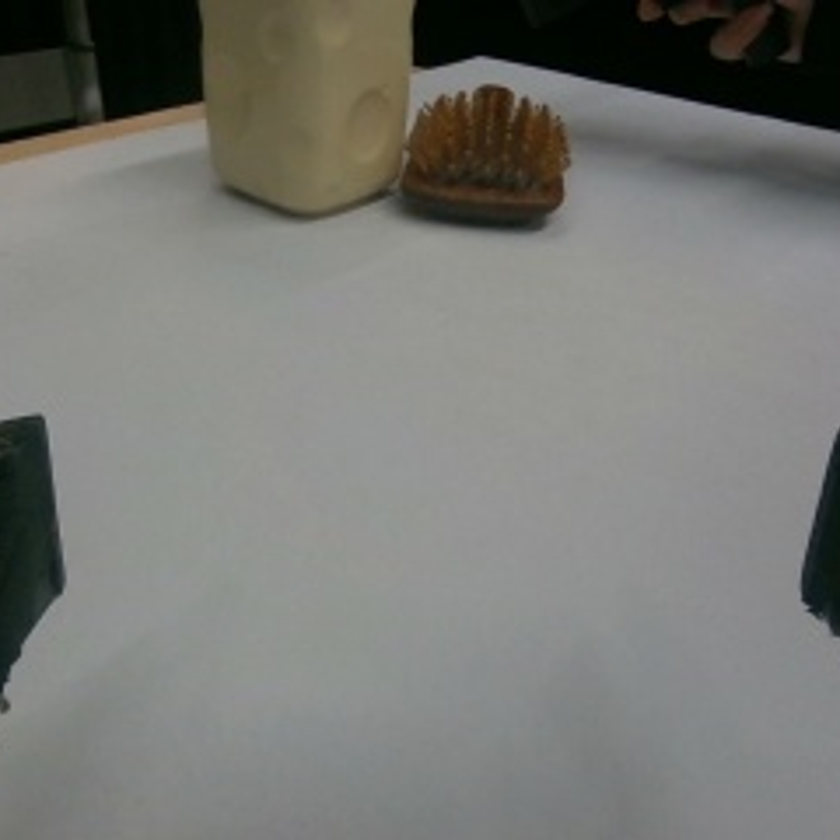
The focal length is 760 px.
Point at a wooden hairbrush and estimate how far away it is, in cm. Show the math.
Position in the image: (488, 145)
Edges: (412, 140), (563, 166)
Size in the image = sqrt((563 - 412)**2 + (166 - 140)**2) = 153 px
Physical size ~ 7.8 cm
Depth = focal length * physical size / size in the image = 760 * 7.8 / 153 = 38.7 cm
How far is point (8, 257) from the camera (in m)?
0.328
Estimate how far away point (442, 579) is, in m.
0.192
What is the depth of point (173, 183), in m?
0.410
